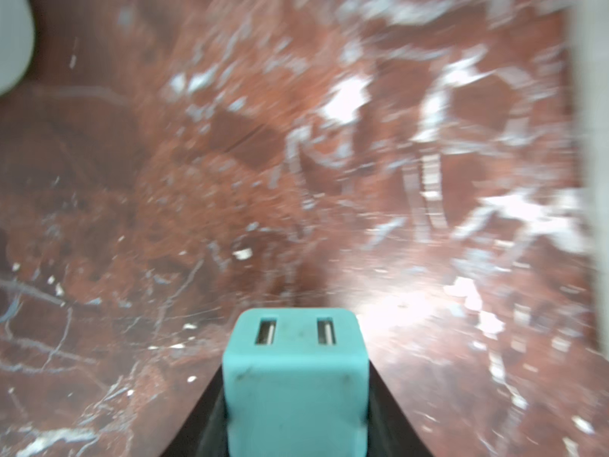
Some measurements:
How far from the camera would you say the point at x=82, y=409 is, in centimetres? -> ~12.6 cm
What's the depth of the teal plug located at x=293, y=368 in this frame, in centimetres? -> ~6.7 cm
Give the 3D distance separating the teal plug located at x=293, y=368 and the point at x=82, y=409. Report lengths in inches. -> ~5.2 in
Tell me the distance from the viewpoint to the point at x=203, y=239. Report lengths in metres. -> ~0.117 m
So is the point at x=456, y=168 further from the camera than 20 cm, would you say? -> No
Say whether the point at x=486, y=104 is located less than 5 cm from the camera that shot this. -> No
